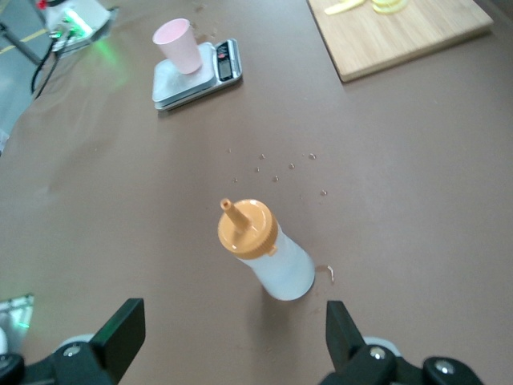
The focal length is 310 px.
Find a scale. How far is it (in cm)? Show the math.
Pixel: (175, 88)
Edges: (153, 89), (239, 55)
Span in pixels = √((239 - 153)² + (89 - 55)²) = 92 px
Actual span ≈ 20.2 cm
Depth = focal length × actual span / span in pixels = 310 × 20.2 / 92 = 68.1 cm
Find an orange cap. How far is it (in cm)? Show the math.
Pixel: (248, 224)
Edges: (218, 228), (276, 230)
Span in pixels = √((276 - 218)² + (230 - 228)²) = 58 px
Actual span ≈ 5.4 cm
Depth = focal length × actual span / span in pixels = 310 × 5.4 / 58 = 28.9 cm
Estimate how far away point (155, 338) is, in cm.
42.8
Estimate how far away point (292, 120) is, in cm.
54.2
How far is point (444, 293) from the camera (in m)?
0.339
